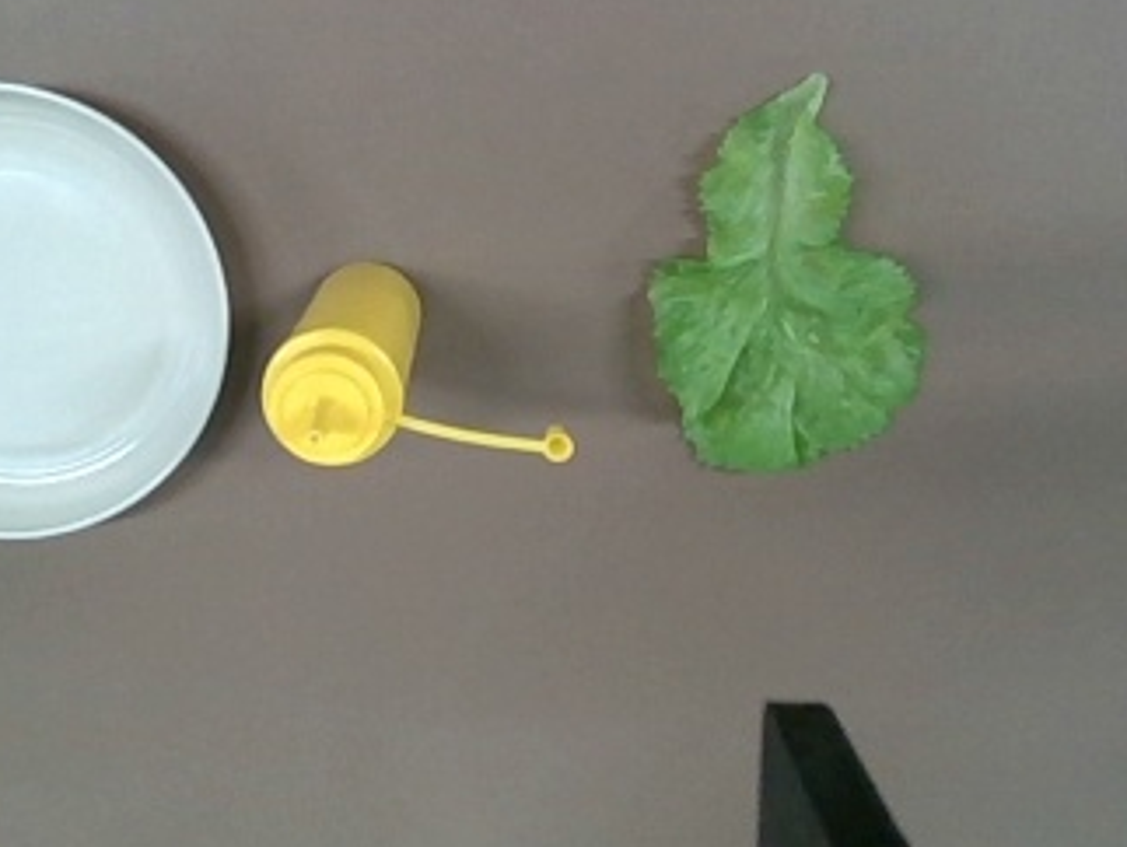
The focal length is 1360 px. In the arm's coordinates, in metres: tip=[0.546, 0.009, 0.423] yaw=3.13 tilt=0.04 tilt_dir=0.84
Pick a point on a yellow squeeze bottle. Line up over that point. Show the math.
Yellow squeeze bottle: at (337, 376)
Going straight down, the gripper lands at: (458, 237)
Error right in the image ≈ -0.036 m
Error up in the image ≈ -0.022 m
Image right, in the arm's axes = (cos(yaw), sin(yaw)) = (cos(3.13), sin(3.13)) = (-1.000, 0.012)
Image up, in the arm's axes = (-sin(yaw), cos(yaw)) = (-0.012, -1.000)
Move = error right × image right + error up × image up = -0.036 × (-1.000, 0.012) + (-0.022) × (-0.012, -1.000) = (0.036, 0.022) m
Target = tip + move = (0.546, 0.009) + (0.036, 0.022) = (0.582, 0.031) m
Distance to move = √(0.036² + 0.022²) = 0.042 m
Lined up before moving (within 0.02 m)? 0.042 ≥ 0.02, so no
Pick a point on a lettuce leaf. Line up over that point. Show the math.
Lettuce leaf: at (789, 341)
Going straight down, the gripper lands at: (458, 237)
Error right in the image ≈ 0.141 m
Error up in the image ≈ -0.043 m
Image right, in the arm's axes = (cos(yaw), sin(yaw)) = (cos(3.13), sin(3.13)) = (-1.000, 0.012)
Image up, in the arm's axes = (-sin(yaw), cos(yaw)) = (-0.012, -1.000)
Move = error right × image right + error up × image up = 0.141 × (-1.000, 0.012) + (-0.043) × (-0.012, -1.000) = (-0.140, 0.045) m
Target = tip + move = (0.546, 0.009) + (-0.140, 0.045) = (0.406, 0.054) m
Distance to move = √((-0.140)² + 0.045²) = 0.147 m
Lined up before moving (within 0.02 m)? 0.147 ≥ 0.02, so no
